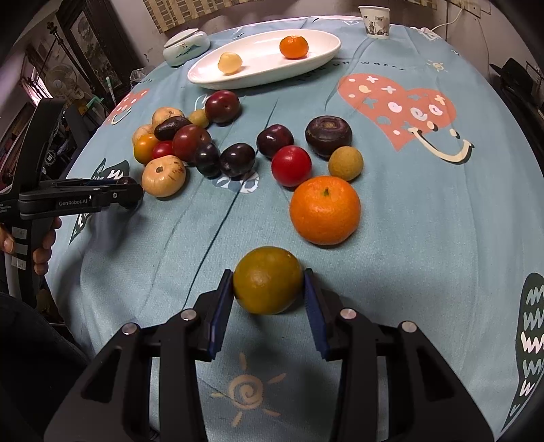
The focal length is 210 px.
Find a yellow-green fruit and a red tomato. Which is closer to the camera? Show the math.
Yellow-green fruit: pixel (268, 279), depth: about 9.9 cm
Red tomato: pixel (291, 166), depth: about 14.2 cm
Compare the depths: 9.9 < 14.2
Answer: yellow-green fruit
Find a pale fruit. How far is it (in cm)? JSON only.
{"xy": [229, 63], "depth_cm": 24.7}
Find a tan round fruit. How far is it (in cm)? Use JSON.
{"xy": [345, 163], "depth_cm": 13.8}
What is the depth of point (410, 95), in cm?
17.4
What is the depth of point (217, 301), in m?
0.09
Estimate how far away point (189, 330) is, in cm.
6.8
